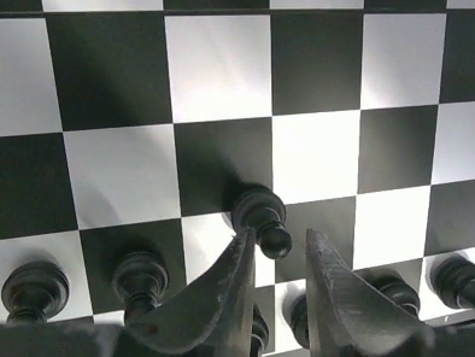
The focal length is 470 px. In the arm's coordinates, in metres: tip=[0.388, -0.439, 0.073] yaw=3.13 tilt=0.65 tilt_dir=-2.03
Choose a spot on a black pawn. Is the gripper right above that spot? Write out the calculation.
Black pawn: pixel (259, 220)
Going straight down, the gripper lands at: (263, 208)
Error right in the image ~ 0.000 m
Error up in the image ~ -0.005 m
Image right, in the arm's axes = (cos(yaw), sin(yaw)) = (cos(3.13), sin(3.13)) = (-1.000, 0.012)
Image up, in the arm's axes = (-sin(yaw), cos(yaw)) = (-0.012, -1.000)
Move = error right * image right + error up * image up = 0.000 * (-1.000, 0.012) + (-0.005) * (-0.012, -1.000) = (0.000, 0.005) m
New position = tip + move = (0.388, -0.439) + (0.000, 0.005) = (0.388, -0.434) m
Length of the move = sqrt(0.000**2 + 0.005**2) = 0.005 m
Lined up (within 0.02 m)? 0.005 < 0.02, so yes
